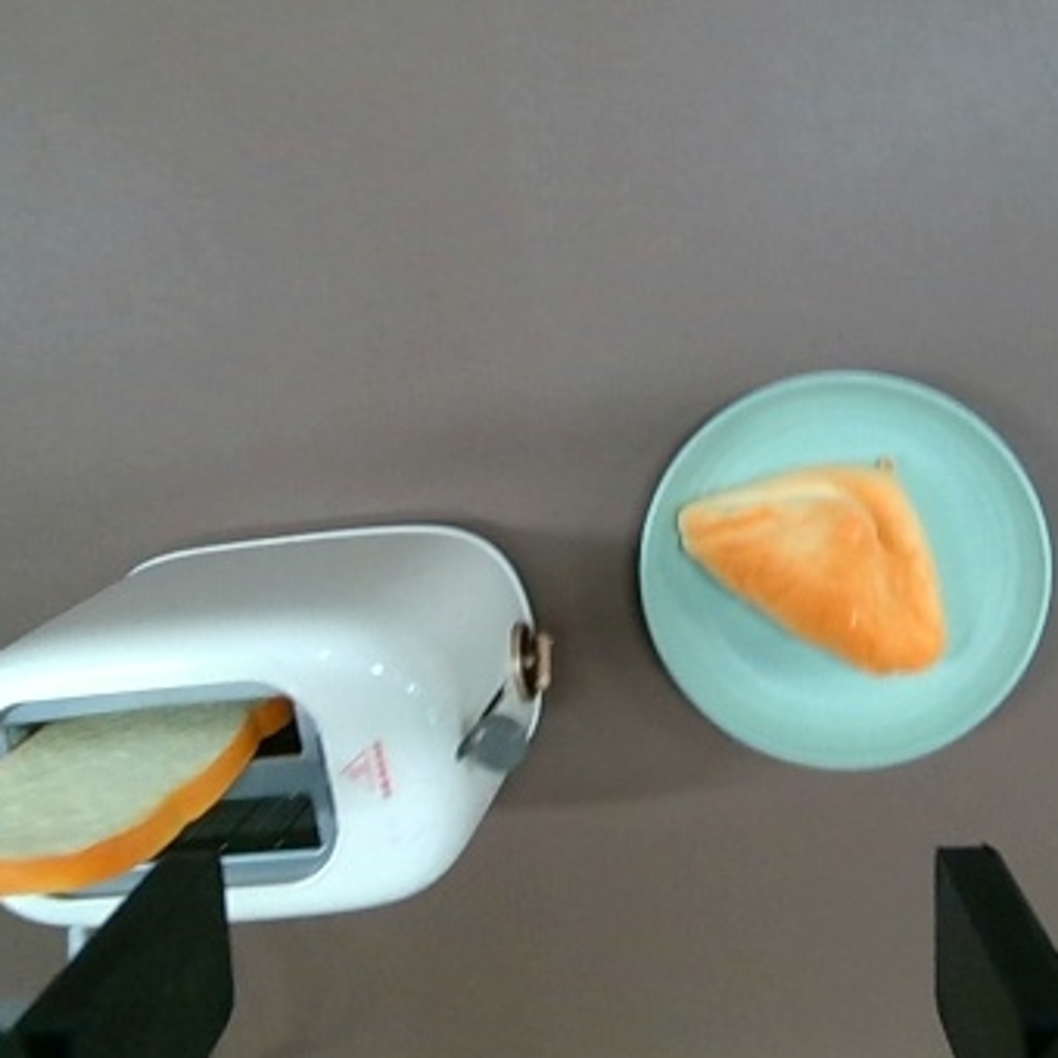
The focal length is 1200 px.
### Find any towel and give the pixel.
I can't see the towel here.

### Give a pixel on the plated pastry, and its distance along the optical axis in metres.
(x=826, y=567), 0.561 metres

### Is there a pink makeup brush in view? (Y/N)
N

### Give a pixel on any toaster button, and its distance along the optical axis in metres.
(x=493, y=735), 0.484 metres

